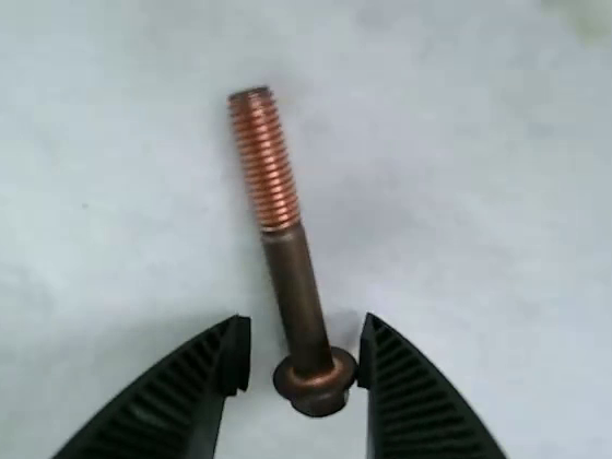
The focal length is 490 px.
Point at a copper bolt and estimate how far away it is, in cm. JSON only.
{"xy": [284, 251], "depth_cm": 11.2}
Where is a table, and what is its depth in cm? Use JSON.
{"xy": [61, 164], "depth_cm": 10.7}
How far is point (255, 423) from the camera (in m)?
0.143
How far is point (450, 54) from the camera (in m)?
0.104
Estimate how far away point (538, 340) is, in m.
0.137
